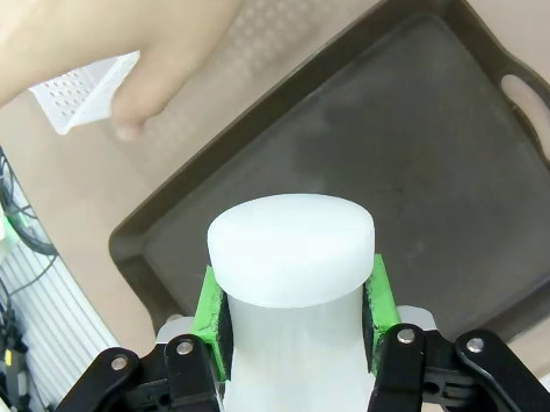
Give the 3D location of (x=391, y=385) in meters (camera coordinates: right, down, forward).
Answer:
(0.026, 0.041, 0.086)

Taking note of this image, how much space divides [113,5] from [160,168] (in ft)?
0.929

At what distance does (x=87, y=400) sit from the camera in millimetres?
86

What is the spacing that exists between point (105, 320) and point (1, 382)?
577 mm

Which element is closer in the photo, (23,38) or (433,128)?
(23,38)

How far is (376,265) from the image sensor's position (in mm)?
141

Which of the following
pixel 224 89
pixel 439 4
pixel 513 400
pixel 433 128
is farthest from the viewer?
pixel 224 89

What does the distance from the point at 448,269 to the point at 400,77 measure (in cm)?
16.5

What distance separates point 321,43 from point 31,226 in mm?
577

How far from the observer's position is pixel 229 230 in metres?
0.130

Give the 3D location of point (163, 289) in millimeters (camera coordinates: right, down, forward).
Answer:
(-114, 85, 412)

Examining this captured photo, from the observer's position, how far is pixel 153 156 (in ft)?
1.282

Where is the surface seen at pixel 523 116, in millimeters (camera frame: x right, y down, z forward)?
(197, -70, 288)

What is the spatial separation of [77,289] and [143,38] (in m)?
0.624

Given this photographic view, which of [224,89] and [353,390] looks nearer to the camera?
[353,390]

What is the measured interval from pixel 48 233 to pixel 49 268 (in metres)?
0.250

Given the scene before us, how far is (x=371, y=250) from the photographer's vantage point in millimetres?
129

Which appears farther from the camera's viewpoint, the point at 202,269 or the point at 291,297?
the point at 202,269

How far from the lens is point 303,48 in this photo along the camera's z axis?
331mm

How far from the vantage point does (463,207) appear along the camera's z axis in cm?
31.9

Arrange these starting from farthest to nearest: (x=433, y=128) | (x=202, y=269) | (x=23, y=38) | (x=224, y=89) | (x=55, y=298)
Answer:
1. (x=55, y=298)
2. (x=202, y=269)
3. (x=224, y=89)
4. (x=433, y=128)
5. (x=23, y=38)

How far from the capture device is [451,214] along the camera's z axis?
1.060 feet

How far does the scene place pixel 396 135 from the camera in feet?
1.059
